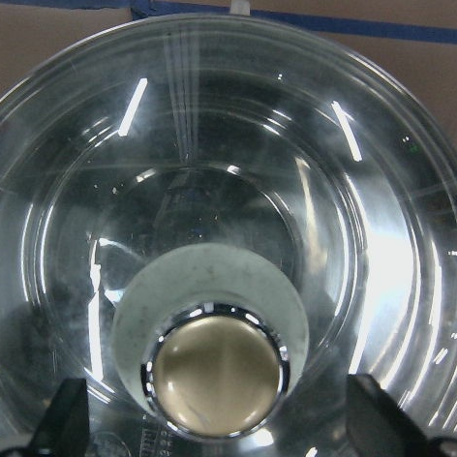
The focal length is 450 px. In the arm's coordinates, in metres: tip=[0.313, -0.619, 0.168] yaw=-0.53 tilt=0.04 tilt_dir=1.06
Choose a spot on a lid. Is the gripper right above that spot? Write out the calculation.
Lid: pixel (240, 164)
Going straight down, the gripper lands at: (214, 386)
Gap right in the image ≈ 0.024 m
Gap up in the image ≈ 0.085 m
Image right, in the arm's axes = (cos(yaw), sin(yaw)) = (cos(-0.53), sin(-0.53)) = (0.863, -0.506)
Image up, in the arm's axes = (-sin(yaw), cos(yaw)) = (0.506, 0.863)
Move = gap right · image right + gap up · image up = 0.024 · (0.863, -0.506) + 0.085 · (0.506, 0.863) = (0.064, 0.061) m
Target = tip + move = (0.313, -0.619) + (0.064, 0.061) = (0.377, -0.558) m
Length of the move = √(0.064² + 0.061²) = 0.088 m
Lined up (within 0.02 m)? 0.088 ≥ 0.02, so no
